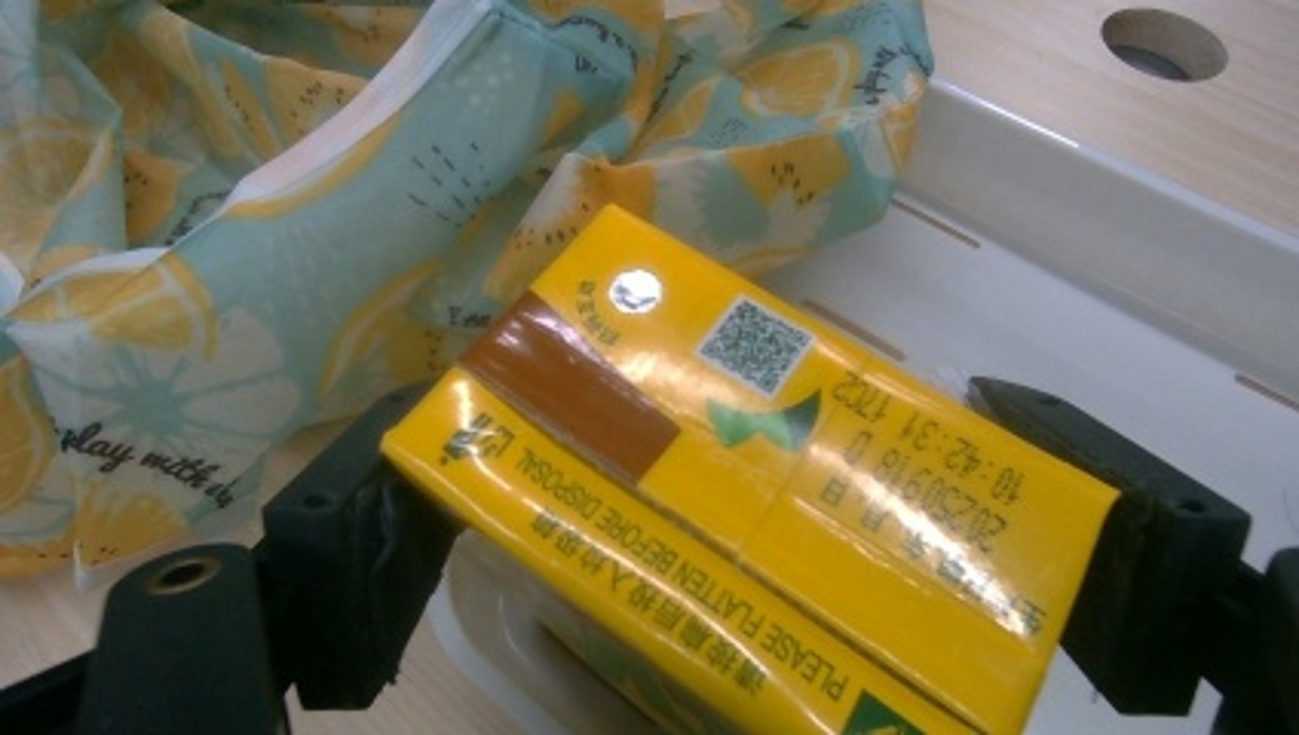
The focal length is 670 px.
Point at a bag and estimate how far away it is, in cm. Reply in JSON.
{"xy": [307, 231], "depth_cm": 10.9}
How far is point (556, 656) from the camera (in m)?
0.16
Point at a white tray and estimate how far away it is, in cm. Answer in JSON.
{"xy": [1073, 243], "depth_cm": 20.9}
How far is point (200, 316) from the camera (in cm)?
10.5
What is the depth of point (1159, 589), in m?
0.07
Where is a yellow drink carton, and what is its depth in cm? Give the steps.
Pixel: (752, 460)
Opposite edges: (472, 350), (1044, 676)
Apparent size = sqrt((1044 - 472)^2 + (676 - 350)^2) = 658 px
Actual size ≈ 6.4 cm
Depth = focal length * actual size / apparent size = 670 * 6.4 / 658 = 6.5 cm
